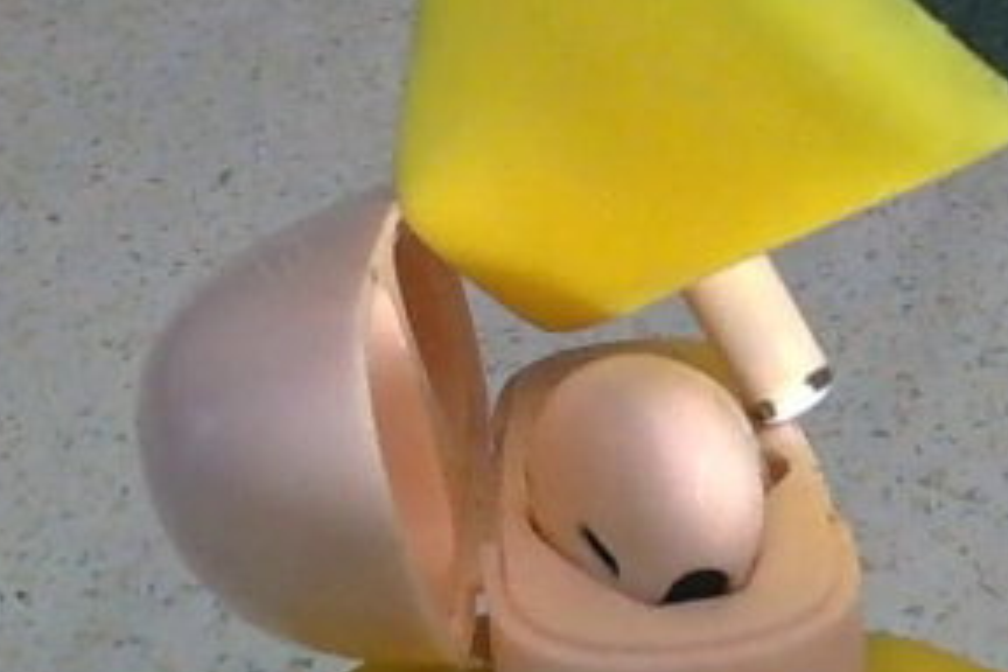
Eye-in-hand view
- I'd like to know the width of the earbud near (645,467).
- around 1.3 cm
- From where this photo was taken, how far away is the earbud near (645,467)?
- around 6.8 cm
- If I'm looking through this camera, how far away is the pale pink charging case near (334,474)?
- around 6.4 cm
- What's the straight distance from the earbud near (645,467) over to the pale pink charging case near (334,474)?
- around 1.5 cm
